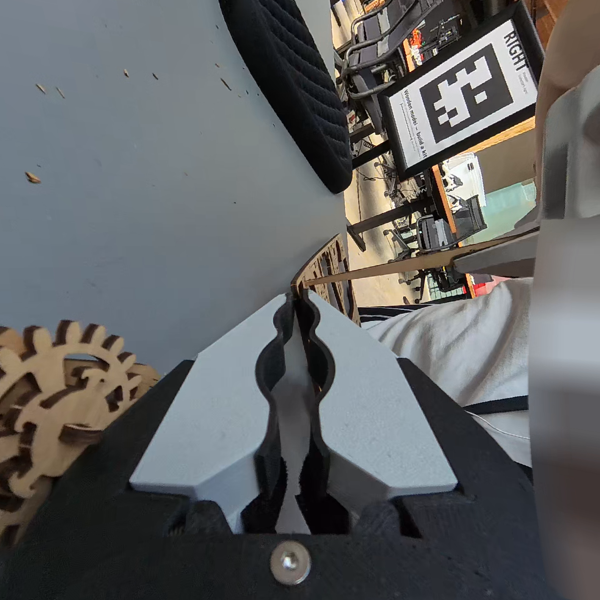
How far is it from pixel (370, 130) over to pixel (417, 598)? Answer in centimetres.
290.2cm.

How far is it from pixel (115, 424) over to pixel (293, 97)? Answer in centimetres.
25.0cm.

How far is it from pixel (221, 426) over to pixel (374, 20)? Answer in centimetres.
396.0cm.

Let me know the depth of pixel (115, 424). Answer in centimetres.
7.5cm.

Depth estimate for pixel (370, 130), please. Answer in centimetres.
260.5cm.

